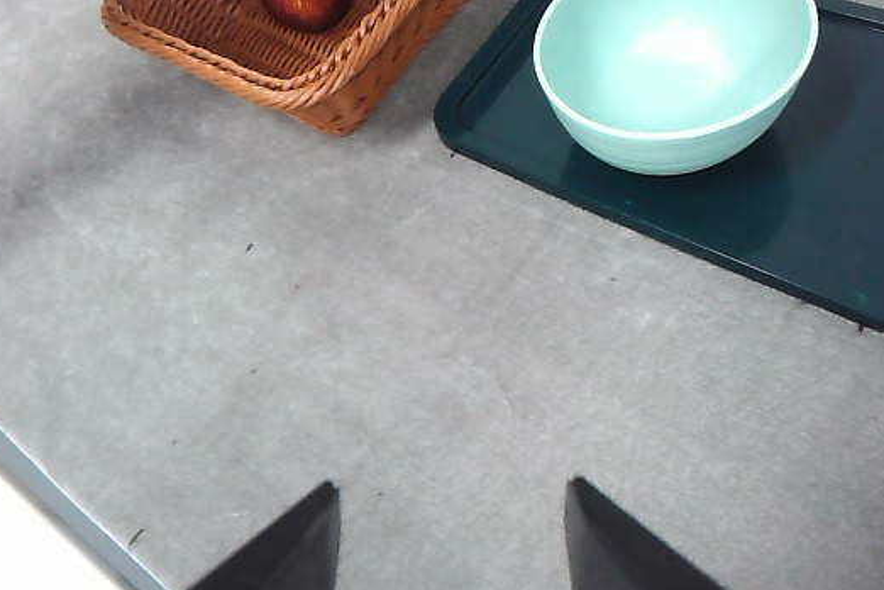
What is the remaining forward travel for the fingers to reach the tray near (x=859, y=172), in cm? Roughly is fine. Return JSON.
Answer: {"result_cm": 24}
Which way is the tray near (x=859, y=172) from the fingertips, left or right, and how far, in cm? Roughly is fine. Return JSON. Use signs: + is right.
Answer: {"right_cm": 18}
